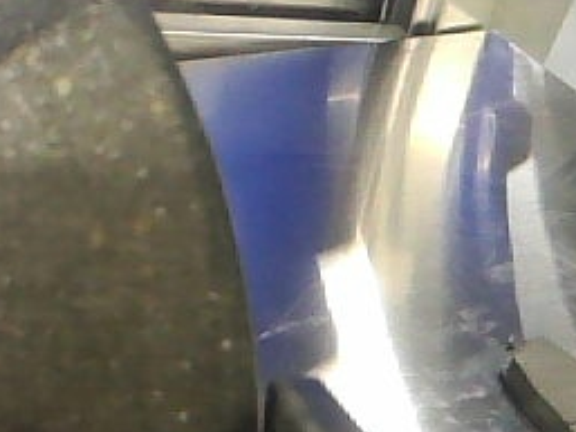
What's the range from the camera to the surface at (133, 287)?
~10.7 cm
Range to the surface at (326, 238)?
~57.7 cm
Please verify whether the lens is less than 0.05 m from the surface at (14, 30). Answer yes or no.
no
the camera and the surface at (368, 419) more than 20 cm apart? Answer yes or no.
yes
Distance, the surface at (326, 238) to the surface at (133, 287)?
~47.1 cm
